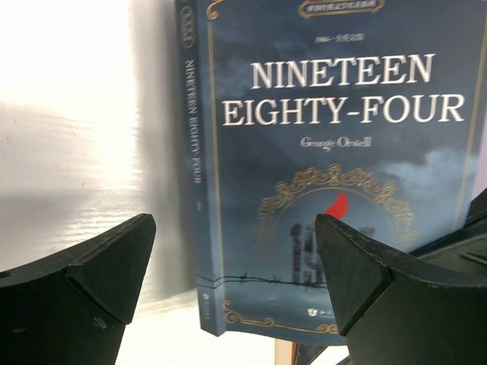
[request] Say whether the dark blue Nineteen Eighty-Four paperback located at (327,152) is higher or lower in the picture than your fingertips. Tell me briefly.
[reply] The dark blue Nineteen Eighty-Four paperback located at (327,152) is higher in the picture.
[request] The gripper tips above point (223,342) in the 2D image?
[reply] Yep.
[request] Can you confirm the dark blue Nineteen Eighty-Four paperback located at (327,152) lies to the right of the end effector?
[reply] Yep.
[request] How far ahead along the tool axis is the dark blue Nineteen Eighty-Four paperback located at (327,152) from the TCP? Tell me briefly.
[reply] Roughly 1.2 in.
